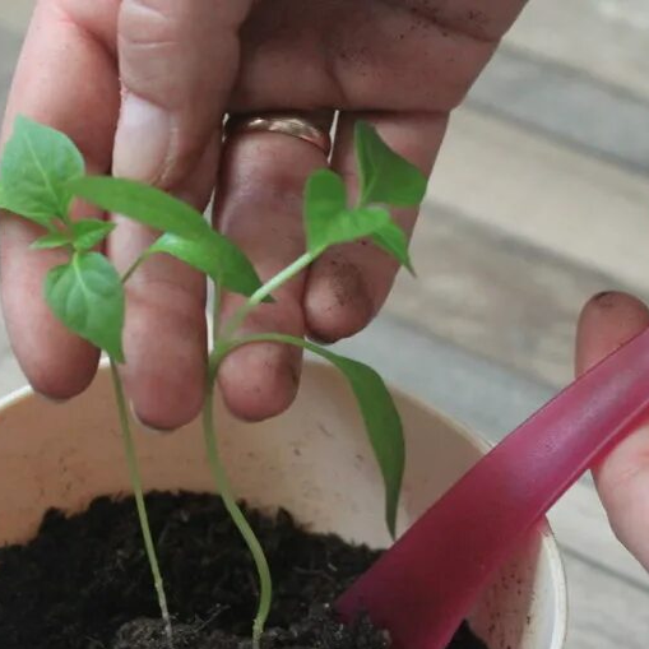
Input: From end to end, how long is the gold ring in centimeters?
Output: roughly 2.2 centimetres
Input: What is the direct line distance between the pink plastic trowel at column 565, row 453 and the gold ring at column 287, row 125 in centimeters?
Output: roughly 10.2 centimetres
